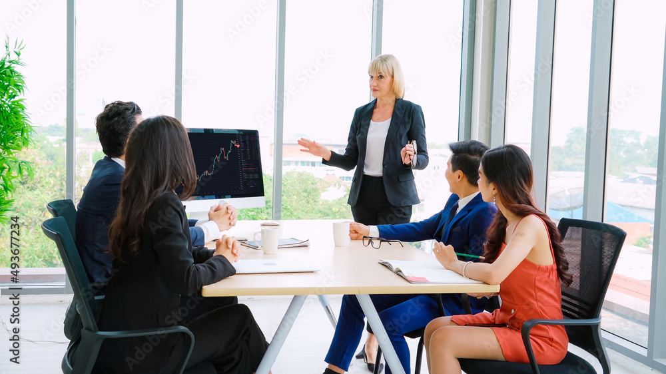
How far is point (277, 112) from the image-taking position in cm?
408

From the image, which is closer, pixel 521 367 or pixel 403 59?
pixel 521 367

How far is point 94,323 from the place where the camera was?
1351 millimetres

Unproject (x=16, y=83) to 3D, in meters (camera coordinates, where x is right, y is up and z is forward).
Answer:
(-2.20, 0.72, 3.38)

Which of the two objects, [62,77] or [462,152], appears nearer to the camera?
[462,152]

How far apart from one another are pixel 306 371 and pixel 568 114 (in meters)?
2.42

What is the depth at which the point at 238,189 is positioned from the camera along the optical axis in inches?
102

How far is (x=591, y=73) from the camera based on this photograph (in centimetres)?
305

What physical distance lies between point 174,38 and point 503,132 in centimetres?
284

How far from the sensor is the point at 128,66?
3.83 m

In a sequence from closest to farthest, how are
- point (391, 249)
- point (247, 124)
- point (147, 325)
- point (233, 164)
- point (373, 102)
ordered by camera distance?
1. point (147, 325)
2. point (391, 249)
3. point (233, 164)
4. point (373, 102)
5. point (247, 124)

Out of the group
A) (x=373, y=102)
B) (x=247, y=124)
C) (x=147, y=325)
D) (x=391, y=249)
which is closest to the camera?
(x=147, y=325)

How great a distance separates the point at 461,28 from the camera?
436cm

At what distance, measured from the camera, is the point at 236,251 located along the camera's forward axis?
64.5 inches

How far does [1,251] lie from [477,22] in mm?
4313

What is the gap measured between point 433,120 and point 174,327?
3.43 metres

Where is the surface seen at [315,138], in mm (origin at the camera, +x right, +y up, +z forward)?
(-151, 414, 4168)

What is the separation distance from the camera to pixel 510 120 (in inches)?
161

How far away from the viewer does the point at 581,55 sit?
3209 mm

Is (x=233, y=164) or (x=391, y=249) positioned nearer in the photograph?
(x=391, y=249)

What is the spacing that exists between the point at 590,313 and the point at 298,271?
994 millimetres

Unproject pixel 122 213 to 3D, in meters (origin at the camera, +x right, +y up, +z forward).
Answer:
(-0.64, -0.08, 1.49)

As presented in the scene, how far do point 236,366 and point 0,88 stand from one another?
9.26ft
